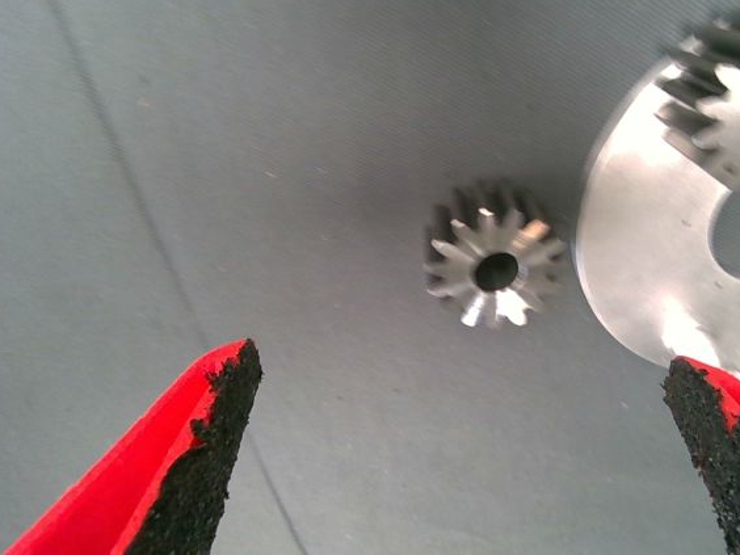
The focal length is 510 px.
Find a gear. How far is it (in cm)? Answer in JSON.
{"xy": [493, 256], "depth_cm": 15.7}
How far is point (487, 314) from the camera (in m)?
0.160
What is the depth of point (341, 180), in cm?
16.5
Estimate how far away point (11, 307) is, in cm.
18.8
